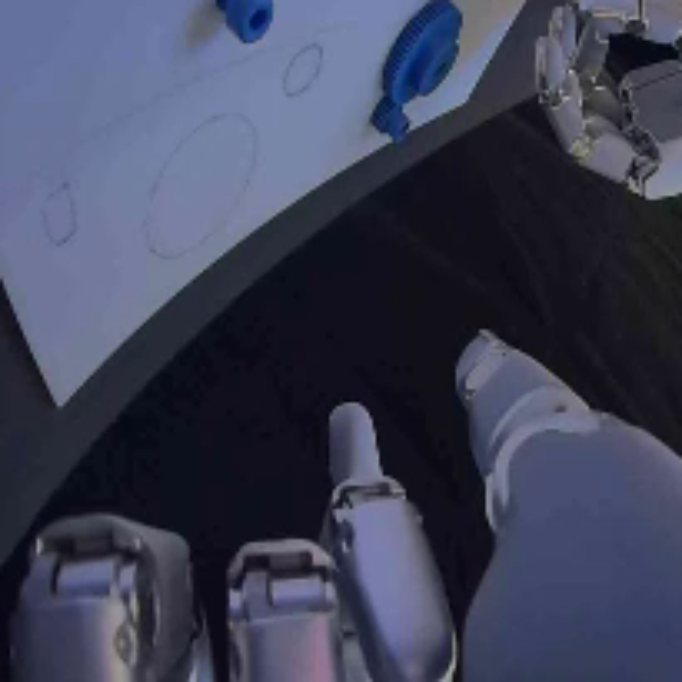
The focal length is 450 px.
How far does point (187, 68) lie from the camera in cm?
15.4

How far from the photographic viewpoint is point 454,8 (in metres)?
0.250

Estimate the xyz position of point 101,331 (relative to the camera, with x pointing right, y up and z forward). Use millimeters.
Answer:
(-112, 9, 205)

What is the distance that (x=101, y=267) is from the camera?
180mm

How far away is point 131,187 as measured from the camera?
0.557ft

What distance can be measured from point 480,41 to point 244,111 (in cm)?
23.6

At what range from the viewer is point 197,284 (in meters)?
0.306

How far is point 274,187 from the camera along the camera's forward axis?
10.36 inches

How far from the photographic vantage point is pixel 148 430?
0.296 m

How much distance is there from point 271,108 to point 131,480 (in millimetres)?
198

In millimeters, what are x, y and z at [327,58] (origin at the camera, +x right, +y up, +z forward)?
(-12, 111, 215)

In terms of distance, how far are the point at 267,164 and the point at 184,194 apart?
0.055 meters

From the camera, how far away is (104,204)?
162 millimetres

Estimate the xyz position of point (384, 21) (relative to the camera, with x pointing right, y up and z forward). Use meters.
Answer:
(0.014, 0.136, 0.226)

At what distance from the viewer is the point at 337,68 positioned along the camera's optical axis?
0.228m
